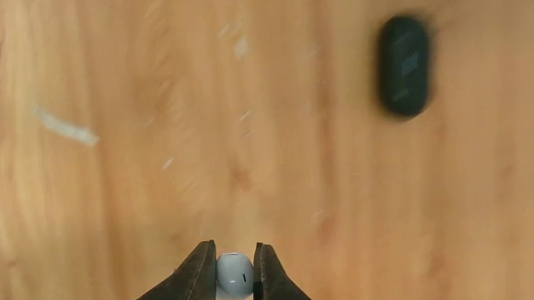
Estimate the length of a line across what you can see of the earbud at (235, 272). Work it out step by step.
Real size ≈ 1.7 cm
Edge pixels: (235, 252), (235, 299)
Size in the image = 299 - 252 = 47 px
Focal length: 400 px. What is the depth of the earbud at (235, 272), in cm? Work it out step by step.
Depth = focal length × real size / size in the image = 400 × 1.7 / 47 = 14.5 cm
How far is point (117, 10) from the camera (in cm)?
20.1
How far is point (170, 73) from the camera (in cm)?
21.6
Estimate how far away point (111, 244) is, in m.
0.219
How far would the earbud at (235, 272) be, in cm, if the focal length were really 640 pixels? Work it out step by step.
Depth = focal length × real size / size in the image = 640 × 1.7 / 47 = 23.1 cm
